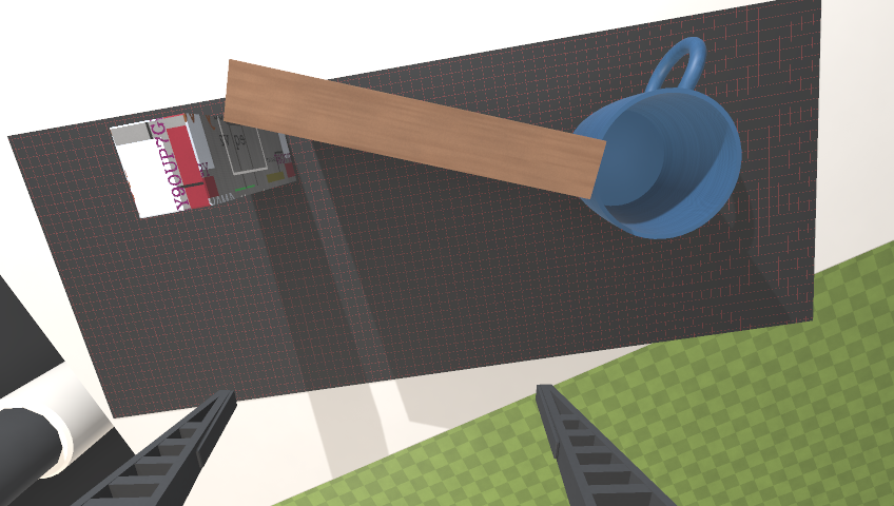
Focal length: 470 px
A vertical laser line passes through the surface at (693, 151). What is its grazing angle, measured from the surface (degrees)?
3
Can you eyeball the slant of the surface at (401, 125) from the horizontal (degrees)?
0
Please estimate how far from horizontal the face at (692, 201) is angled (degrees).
89
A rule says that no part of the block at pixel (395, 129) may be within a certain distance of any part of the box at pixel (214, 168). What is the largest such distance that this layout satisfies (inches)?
0.7
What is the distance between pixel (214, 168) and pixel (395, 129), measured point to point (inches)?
4.4
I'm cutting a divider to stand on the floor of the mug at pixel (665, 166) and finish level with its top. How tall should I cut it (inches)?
3.7
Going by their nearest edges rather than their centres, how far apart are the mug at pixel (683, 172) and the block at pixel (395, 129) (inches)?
0.3
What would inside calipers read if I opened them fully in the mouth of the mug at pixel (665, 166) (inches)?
3.5
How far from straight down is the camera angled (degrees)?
14
